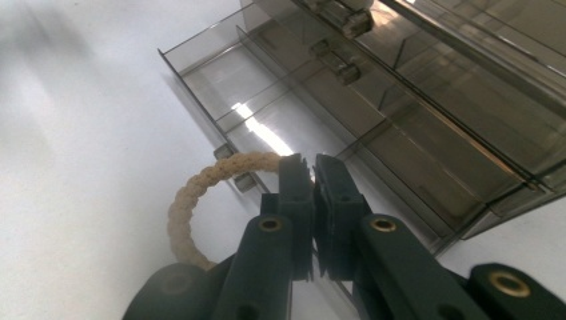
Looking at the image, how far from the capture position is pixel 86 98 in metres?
0.241

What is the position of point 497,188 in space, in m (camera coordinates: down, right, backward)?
(0.013, 0.093, -0.124)

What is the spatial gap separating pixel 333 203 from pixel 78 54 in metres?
0.301

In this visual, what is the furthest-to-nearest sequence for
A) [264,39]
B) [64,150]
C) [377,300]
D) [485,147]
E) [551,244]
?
[264,39] → [64,150] → [551,244] → [485,147] → [377,300]

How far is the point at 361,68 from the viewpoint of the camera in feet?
0.518

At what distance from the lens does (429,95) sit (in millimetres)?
128

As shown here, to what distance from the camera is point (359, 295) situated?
0.226 feet

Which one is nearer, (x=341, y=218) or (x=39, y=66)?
(x=341, y=218)

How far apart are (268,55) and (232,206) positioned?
5.24 inches

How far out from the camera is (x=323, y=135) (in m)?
0.205

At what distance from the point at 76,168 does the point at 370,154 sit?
20.9 cm

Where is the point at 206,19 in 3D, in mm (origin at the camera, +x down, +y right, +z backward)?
(-134, -73, -275)

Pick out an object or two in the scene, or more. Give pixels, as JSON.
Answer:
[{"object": "beige rope ring", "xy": [194, 194]}]

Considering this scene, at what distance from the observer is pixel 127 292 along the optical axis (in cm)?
16.8

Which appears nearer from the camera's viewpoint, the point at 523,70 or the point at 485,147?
the point at 523,70

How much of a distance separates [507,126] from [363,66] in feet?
0.241

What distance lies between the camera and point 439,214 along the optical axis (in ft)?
0.563

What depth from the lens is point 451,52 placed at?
0.350 feet
